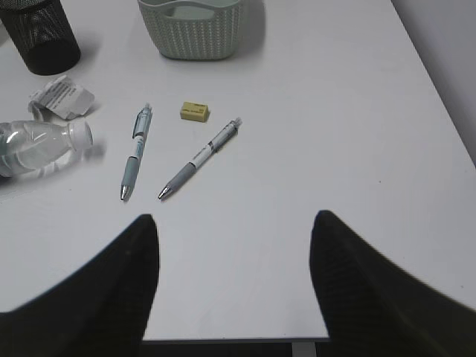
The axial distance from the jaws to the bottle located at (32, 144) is 269 mm.
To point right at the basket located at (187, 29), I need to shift 56 mm to the left and 35 mm up.
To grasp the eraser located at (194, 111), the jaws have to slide left.
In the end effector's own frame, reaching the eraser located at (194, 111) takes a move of 46 mm to the left, 57 mm down and 349 mm forward.
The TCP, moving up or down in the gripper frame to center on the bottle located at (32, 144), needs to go 69 mm down.
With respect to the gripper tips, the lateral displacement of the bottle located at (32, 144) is 210 mm to the left.
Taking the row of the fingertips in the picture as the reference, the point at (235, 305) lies below it.
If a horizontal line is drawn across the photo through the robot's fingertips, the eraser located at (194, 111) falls above it.
